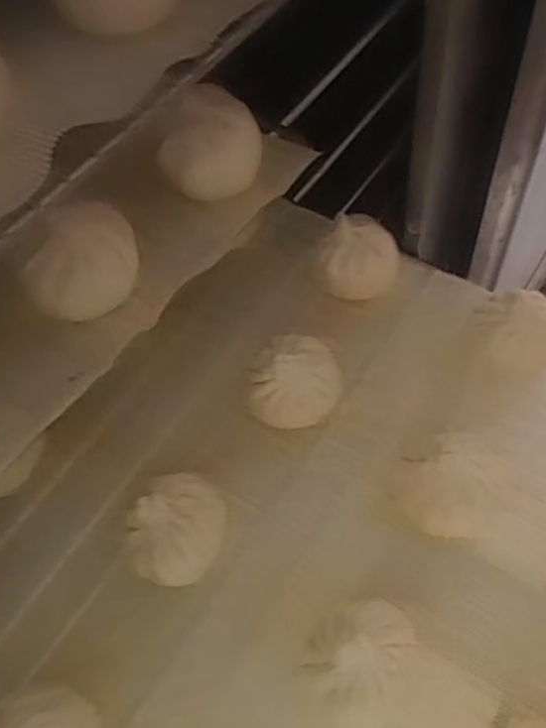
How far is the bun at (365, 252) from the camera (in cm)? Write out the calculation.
Edge pixels: (360, 214), (360, 300)
True size ≈ 5.4 cm
Size in the image = 300 - 214 = 86 px
Focal length ≈ 650 px
Distance = focal length · true size / size in the image = 650 · 5.4 / 86 = 40.8 cm
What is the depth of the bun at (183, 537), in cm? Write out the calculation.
Edge pixels: (177, 473), (177, 587)
True size ≈ 5.6 cm
Size in the image = 587 - 473 = 114 px
Distance = focal length · true size / size in the image = 650 · 5.6 / 114 = 31.9 cm
